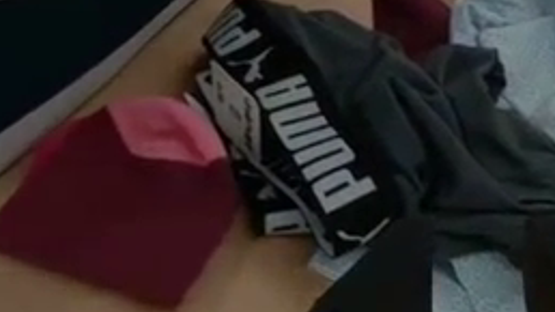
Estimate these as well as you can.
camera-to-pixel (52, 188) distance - 305 millimetres
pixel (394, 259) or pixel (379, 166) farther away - Pixel (379, 166)
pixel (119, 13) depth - 351 millimetres
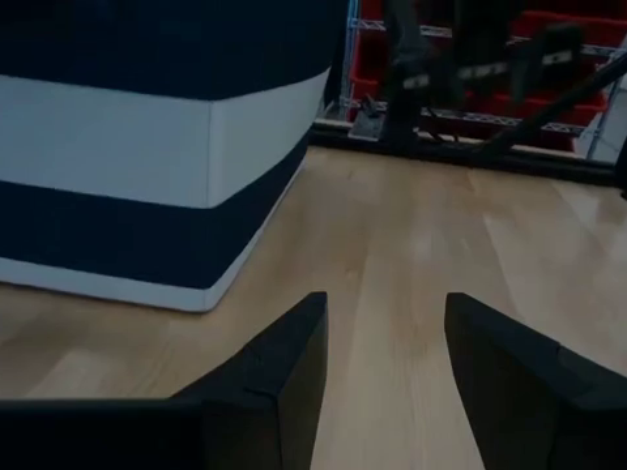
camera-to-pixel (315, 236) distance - 418 millimetres
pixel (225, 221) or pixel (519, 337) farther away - Pixel (225, 221)
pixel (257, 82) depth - 246 millimetres
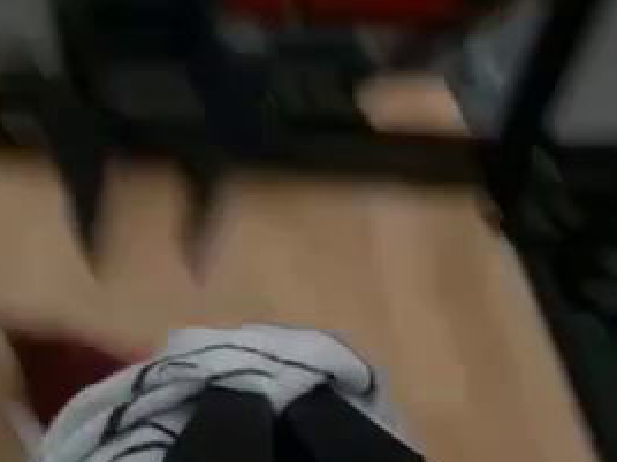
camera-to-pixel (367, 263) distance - 579 millimetres
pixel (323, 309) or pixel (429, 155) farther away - Pixel (429, 155)
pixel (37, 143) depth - 618 millimetres
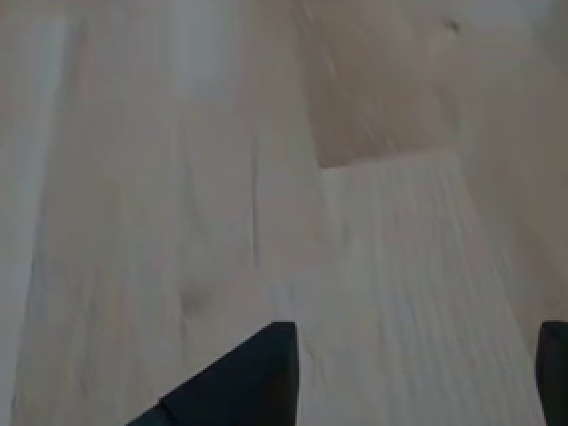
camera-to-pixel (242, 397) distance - 76 millimetres
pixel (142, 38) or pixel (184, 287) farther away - Pixel (142, 38)
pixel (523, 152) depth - 204 millimetres
